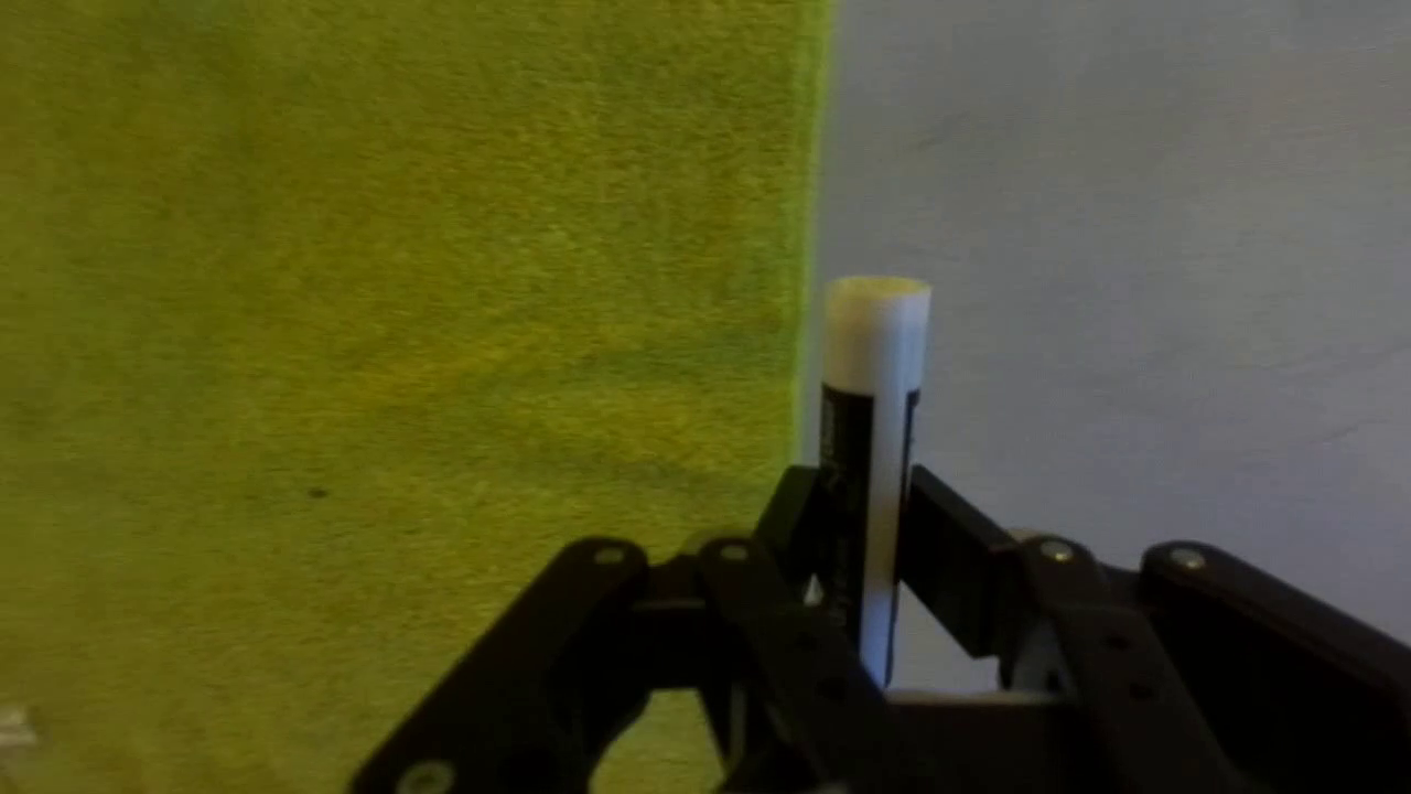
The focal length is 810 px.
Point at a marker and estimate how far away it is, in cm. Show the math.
Location: (874, 307)
Edges: (822, 475), (908, 484)
Size in the image = √((908 − 822)² + (484 − 475)²) = 86 px
Physical size ≈ 1.6 cm
Depth = focal length × physical size ÷ size in the image = 810 × 1.6 ÷ 86 = 15.1 cm
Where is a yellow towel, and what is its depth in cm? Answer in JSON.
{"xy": [404, 229], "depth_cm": 23.9}
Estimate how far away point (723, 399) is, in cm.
24.5
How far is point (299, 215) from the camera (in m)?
0.24
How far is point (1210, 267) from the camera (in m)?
0.22
